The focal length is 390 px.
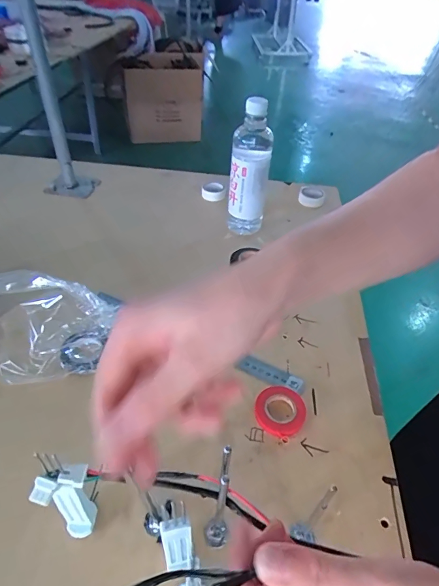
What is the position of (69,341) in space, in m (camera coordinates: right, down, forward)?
(-0.185, 0.059, 0.483)

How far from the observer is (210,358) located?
0.670ft

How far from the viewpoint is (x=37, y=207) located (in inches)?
31.85

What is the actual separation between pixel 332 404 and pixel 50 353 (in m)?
0.350

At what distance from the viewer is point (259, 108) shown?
0.590 metres

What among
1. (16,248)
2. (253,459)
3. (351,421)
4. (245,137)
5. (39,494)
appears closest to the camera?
(39,494)

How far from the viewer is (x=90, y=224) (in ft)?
2.782

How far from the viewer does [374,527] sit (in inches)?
14.95

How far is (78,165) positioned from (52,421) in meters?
0.631

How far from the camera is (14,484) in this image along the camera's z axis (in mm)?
392

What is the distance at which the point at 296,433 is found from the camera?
44.2 centimetres

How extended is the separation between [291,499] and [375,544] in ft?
0.277

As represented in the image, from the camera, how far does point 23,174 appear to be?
1.004m

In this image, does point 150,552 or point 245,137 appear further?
point 245,137

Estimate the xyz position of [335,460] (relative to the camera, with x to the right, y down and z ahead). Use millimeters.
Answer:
(126, 181, 424)

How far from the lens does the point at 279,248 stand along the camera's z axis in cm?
23.8

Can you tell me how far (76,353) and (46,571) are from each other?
219 millimetres

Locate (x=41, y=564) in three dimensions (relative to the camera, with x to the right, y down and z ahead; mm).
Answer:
(-157, 239, 345)

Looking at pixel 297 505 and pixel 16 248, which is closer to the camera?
pixel 297 505

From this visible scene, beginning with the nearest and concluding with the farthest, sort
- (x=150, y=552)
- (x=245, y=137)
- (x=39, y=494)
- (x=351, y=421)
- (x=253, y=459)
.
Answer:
1. (x=39, y=494)
2. (x=150, y=552)
3. (x=253, y=459)
4. (x=351, y=421)
5. (x=245, y=137)

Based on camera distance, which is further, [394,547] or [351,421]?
[351,421]

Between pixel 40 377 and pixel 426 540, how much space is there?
493 mm

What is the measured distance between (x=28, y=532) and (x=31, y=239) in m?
0.599
